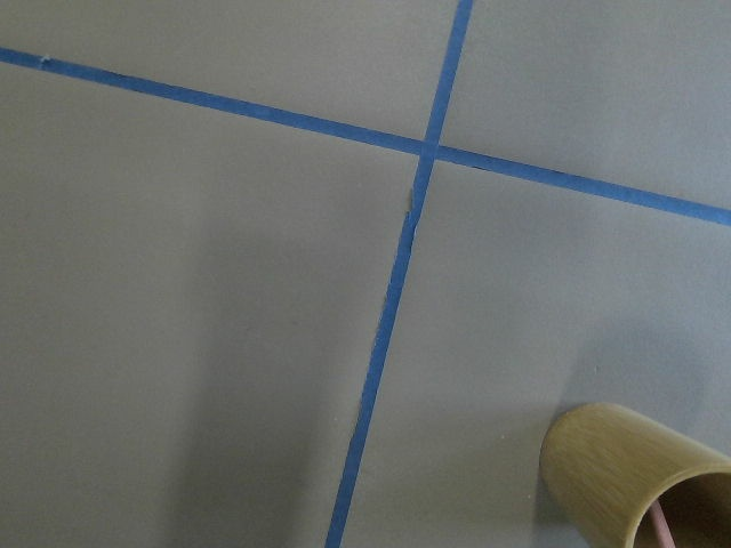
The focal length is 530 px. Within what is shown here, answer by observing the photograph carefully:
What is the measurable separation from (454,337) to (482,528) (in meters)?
0.130

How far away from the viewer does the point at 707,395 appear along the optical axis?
0.353m

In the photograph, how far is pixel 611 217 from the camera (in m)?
0.359

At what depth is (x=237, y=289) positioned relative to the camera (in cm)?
36.9

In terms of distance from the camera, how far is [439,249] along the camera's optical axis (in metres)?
0.364

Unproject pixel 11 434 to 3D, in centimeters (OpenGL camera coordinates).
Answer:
(-25.2, -11.5, -37.4)

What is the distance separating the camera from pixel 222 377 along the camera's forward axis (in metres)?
0.368

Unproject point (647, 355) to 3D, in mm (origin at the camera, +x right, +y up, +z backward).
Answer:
(189, -56, -356)

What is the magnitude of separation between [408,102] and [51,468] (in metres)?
0.360

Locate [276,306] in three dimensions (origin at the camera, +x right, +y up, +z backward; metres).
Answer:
(-0.063, -0.024, -0.368)

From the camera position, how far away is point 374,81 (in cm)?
36.8

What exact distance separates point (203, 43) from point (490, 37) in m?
0.201

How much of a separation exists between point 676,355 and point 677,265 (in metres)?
0.061

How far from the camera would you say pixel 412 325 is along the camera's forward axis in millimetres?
363

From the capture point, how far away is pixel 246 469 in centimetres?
36.6

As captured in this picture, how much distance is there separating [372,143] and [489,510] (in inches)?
10.39

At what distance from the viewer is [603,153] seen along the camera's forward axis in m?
0.360
